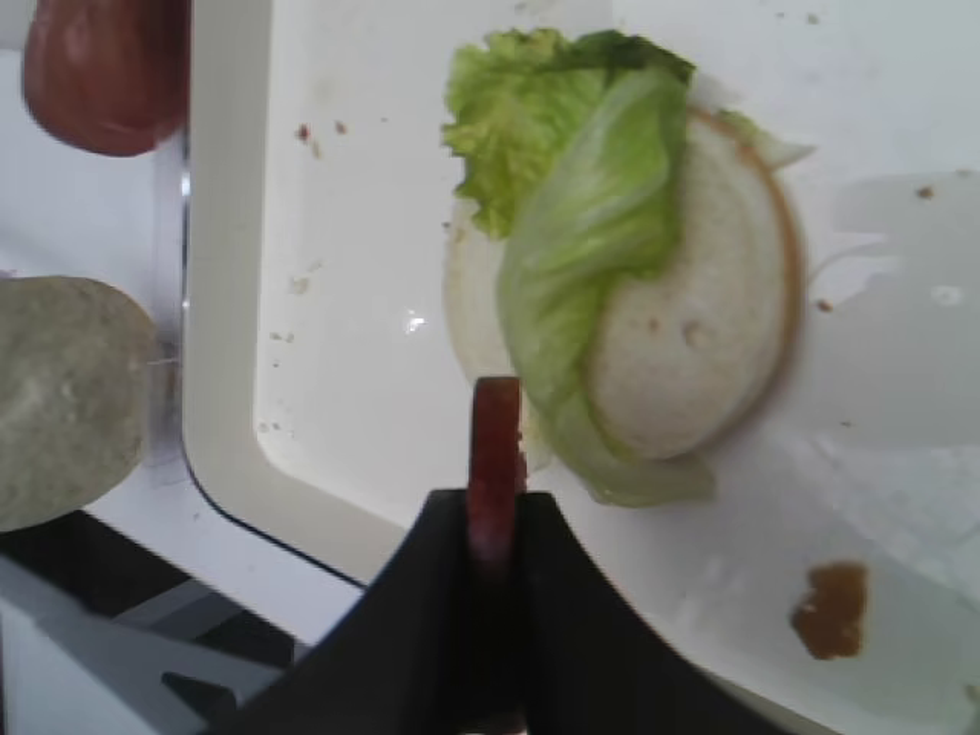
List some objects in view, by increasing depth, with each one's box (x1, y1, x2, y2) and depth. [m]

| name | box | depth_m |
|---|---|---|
| green lettuce leaf | [498, 67, 710, 505] | 0.155 |
| green lettuce leaf | [715, 110, 816, 170] | 0.174 |
| round beige bread | [588, 113, 799, 459] | 0.178 |
| green lettuce leaf | [443, 29, 694, 239] | 0.181 |
| round white bread slice | [444, 199, 553, 472] | 0.201 |
| red sausage | [23, 0, 190, 156] | 0.218 |
| white tray | [185, 0, 980, 735] | 0.259 |
| round beige bread | [0, 277, 155, 531] | 0.265 |

